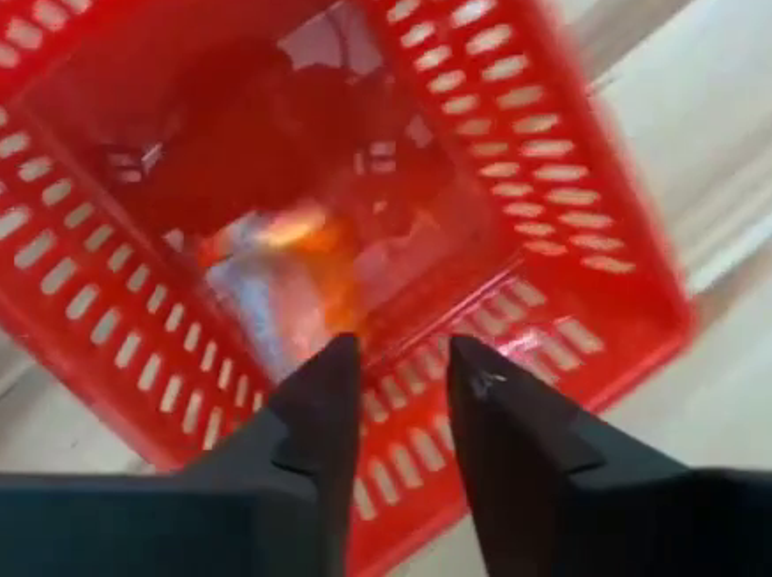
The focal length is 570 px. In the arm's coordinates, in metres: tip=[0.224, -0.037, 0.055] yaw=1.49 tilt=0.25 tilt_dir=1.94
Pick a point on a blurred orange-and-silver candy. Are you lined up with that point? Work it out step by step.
Blurred orange-and-silver candy: pixel (288, 260)
Going straight down, the gripper lands at: (345, 279)
Gap right in the picture ≈ -0.017 m
Gap up in the picture ≈ 0.008 m
Picture right, in the arm's axes = (cos(yaw), sin(yaw)) = (cos(1.49), sin(1.49)) = (0.081, 0.997)
Picture up, in the arm's axes = (-sin(yaw), cos(yaw)) = (-0.997, 0.081)
Move = gap right × picture right + gap up × picture up = -0.017 × (0.081, 0.997) + 0.008 × (-0.997, 0.081) = (-0.009, -0.016) m
Goal = tip + move = (0.224, -0.037) + (-0.009, -0.016) = (0.215, -0.053) m
Length of the move = √((-0.009)² + (-0.016)²) = 0.018 m
Lined up (within 0.02 m)? 0.018 < 0.02, so yes
